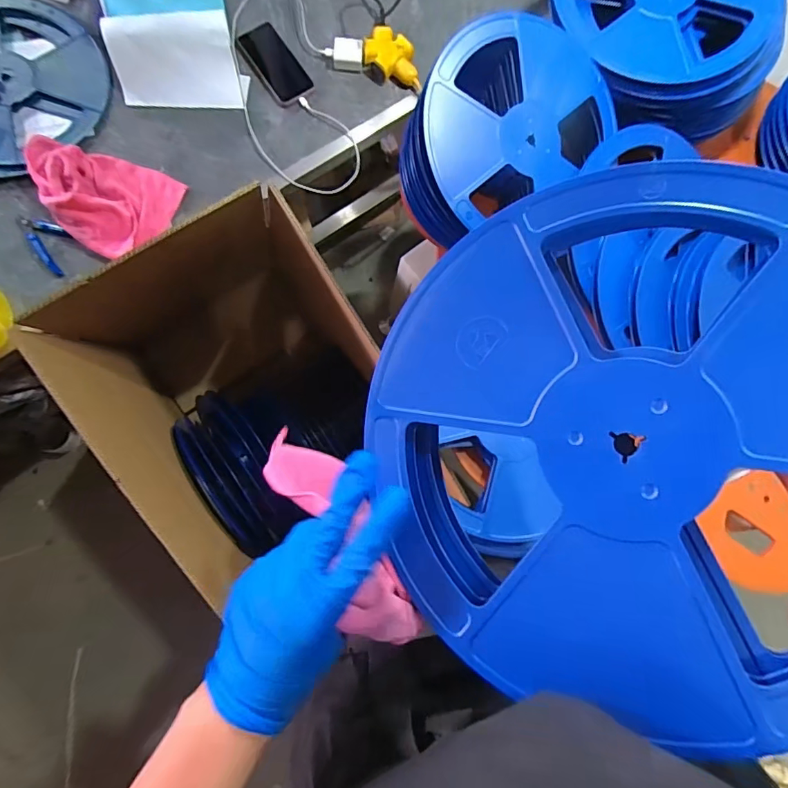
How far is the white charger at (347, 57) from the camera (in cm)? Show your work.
Opposite edges: (347, 37), (347, 72)
Real size across the line of sight ≈ 6.4 cm
Size in the image = 72 − 37 = 35 px
Focal length ≈ 480 px
Distance from the camera = focal length × real size / size in the image = 480 × 6.4 / 35 = 87.8 cm
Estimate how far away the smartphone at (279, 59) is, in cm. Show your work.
Opposite edges: (246, 32), (296, 101)
Real size across the line of sight ≈ 15.8 cm
Size in the image = √((296 − 246)² + (101 − 32)²) = 85 px
Distance from the camera = focal length × real size / size in the image = 480 × 15.8 / 85 = 89.2 cm
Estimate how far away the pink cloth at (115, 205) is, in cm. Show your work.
Opposite edges: (23, 151), (181, 203)
Real size across the line of sight ≈ 27.6 cm
Size in the image = √((181 − 23)² + (203 − 151)²) = 166 px
Distance from the camera = focal length × real size / size in the image = 480 × 27.6 / 166 = 79.8 cm
